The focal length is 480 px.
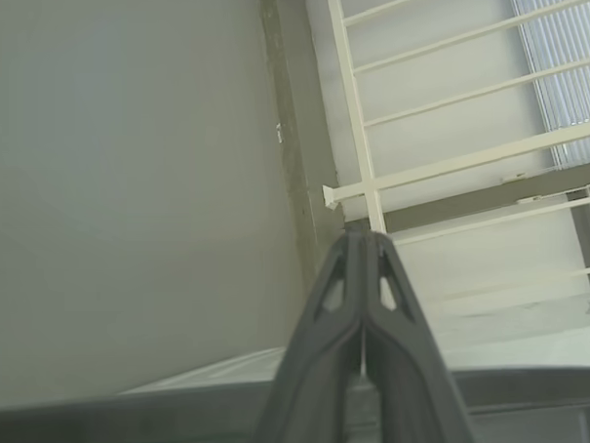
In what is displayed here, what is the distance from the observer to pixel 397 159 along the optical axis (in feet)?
3.985

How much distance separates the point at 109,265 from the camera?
2.582 feet

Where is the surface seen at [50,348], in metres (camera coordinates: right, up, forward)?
(-0.310, -0.161, 0.683)

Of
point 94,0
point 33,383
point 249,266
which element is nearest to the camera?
point 33,383

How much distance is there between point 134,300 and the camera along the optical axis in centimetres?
81.3

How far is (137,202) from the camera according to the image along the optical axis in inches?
33.44

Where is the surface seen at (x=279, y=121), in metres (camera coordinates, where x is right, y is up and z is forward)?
(-0.042, 0.271, 1.290)

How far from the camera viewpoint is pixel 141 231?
0.849 m

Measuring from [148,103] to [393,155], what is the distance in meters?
0.613

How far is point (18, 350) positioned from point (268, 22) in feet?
3.241

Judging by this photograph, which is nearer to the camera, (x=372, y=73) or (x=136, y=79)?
(x=136, y=79)

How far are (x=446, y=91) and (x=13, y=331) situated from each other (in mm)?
984

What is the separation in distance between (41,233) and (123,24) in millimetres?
418

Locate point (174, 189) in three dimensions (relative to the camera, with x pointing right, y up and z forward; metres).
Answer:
(-0.220, 0.060, 0.923)

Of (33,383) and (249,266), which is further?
(249,266)

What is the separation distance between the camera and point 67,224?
28.90 inches

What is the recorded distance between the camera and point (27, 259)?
67.8cm

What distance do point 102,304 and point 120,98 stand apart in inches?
13.62

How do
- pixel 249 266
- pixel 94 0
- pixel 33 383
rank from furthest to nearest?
pixel 249 266, pixel 94 0, pixel 33 383

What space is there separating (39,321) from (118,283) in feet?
0.436

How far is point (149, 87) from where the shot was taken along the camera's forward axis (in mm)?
914

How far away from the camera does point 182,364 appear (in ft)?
2.824
